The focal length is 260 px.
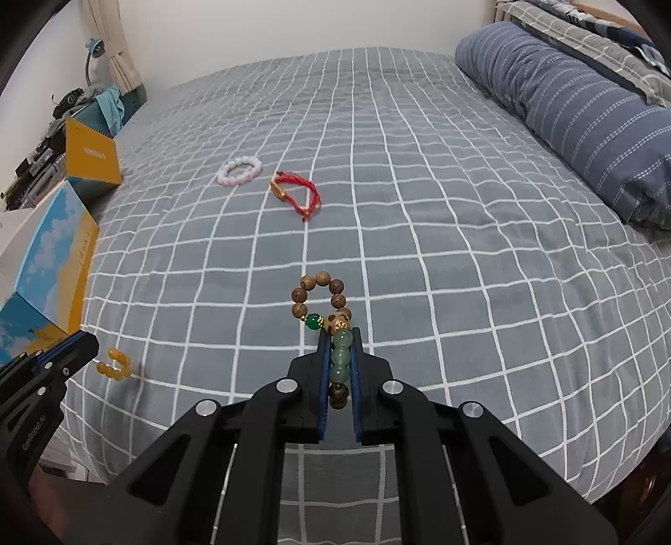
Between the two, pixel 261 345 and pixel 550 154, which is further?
pixel 550 154

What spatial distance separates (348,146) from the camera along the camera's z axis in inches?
13.53

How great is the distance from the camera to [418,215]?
0.244 m

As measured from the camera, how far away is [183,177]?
1.126 feet

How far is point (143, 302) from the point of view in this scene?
0.672 feet

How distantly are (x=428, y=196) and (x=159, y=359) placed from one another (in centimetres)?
30.7

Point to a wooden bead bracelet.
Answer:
(319, 294)

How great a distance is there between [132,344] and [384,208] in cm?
28.6

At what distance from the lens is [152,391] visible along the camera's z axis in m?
0.152

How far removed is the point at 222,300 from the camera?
7.94 inches

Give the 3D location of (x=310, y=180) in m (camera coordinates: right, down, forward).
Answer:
(-0.036, -0.108, 0.288)

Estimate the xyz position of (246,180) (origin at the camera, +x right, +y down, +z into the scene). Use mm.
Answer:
(-124, -119, 305)

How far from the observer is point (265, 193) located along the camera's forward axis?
28.2 cm

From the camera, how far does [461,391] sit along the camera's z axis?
0.493 ft

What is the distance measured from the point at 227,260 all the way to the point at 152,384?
134mm

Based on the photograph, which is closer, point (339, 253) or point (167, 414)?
point (167, 414)

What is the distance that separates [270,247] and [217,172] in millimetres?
203

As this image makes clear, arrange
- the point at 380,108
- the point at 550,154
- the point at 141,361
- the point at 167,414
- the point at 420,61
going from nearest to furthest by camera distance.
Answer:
the point at 167,414
the point at 141,361
the point at 550,154
the point at 380,108
the point at 420,61
